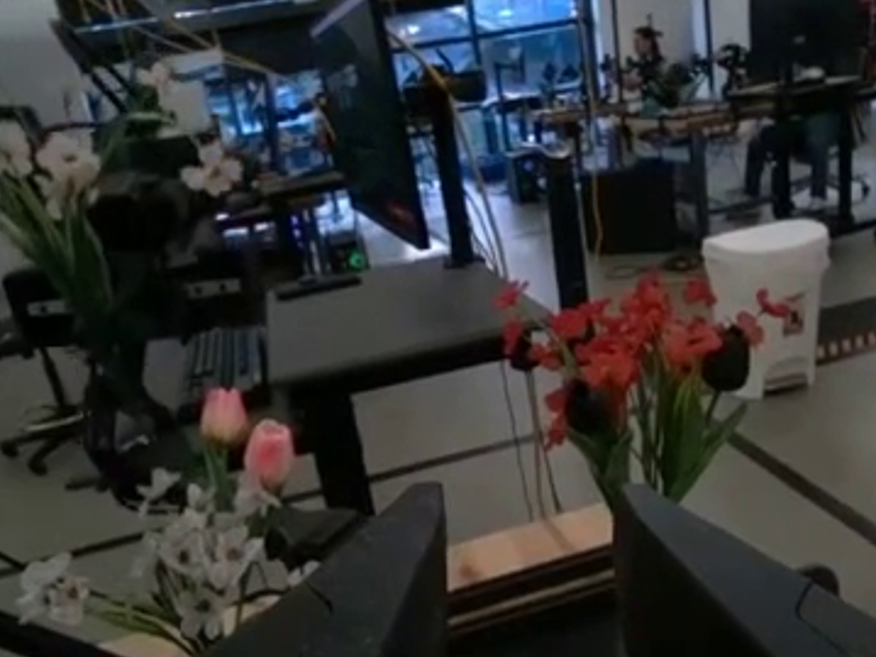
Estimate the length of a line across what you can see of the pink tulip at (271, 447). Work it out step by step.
True size ≈ 4.5 cm
Opposite edges: (259, 484), (279, 424)
Size in pixels = √((279 - 259)² + (484 - 424)²) = 63 px
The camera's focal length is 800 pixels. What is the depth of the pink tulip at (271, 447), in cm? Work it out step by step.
Depth = focal length × true size / size in pixels = 800 × 4.5 / 63 = 57.1 cm
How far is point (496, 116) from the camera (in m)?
5.675
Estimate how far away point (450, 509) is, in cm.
267.1
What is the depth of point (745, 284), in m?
2.896
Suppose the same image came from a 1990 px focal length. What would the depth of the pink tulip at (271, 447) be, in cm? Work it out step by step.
Depth = focal length × true size / size in pixels = 1990 × 4.5 / 63 = 142.1 cm
